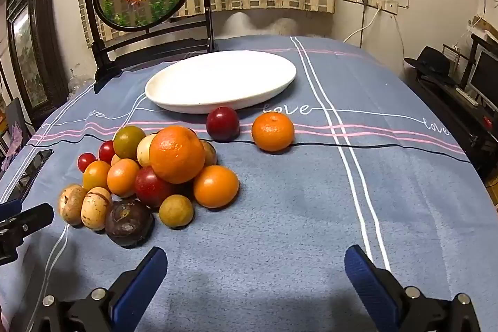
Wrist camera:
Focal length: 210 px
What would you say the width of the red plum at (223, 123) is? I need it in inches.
1.5 inches
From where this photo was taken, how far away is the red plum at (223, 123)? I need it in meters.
0.226 meters
